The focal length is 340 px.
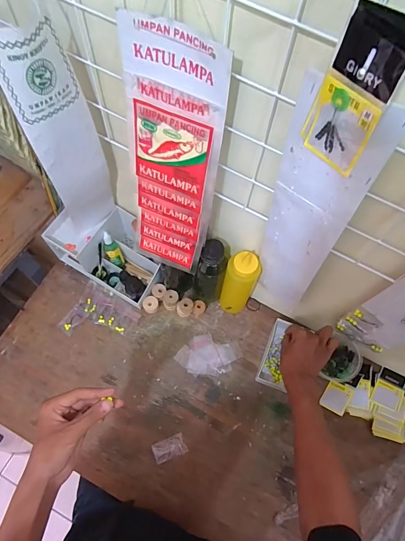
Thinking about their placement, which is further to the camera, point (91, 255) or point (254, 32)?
point (91, 255)

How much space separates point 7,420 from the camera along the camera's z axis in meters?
0.618

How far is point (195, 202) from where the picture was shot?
496 millimetres

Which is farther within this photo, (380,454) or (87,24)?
(380,454)

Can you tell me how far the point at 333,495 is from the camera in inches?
14.81

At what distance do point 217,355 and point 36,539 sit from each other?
17.37 inches

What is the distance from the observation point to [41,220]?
2.454 ft

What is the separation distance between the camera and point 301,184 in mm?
416

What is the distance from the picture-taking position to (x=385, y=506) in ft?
1.887

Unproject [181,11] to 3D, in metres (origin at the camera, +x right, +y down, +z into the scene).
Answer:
(-0.020, -0.235, 0.370)

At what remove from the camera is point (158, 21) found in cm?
35.9

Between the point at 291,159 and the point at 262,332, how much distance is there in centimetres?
41.7

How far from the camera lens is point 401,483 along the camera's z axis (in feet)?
1.939

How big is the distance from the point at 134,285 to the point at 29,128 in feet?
1.100

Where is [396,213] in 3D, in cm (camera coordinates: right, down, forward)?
(21.8, -5.8, 40.3)

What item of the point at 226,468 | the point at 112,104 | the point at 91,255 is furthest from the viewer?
the point at 91,255

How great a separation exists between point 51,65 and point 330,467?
0.591 metres

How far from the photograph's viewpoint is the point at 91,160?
569 mm

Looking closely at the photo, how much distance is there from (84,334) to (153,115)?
464 mm

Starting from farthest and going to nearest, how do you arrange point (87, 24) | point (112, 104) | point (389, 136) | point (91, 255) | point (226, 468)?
1. point (91, 255)
2. point (226, 468)
3. point (112, 104)
4. point (87, 24)
5. point (389, 136)

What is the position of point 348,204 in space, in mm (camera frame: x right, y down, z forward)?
(160, -66, 392)

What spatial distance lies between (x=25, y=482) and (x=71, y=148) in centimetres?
45.1

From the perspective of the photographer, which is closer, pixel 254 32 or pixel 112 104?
pixel 254 32
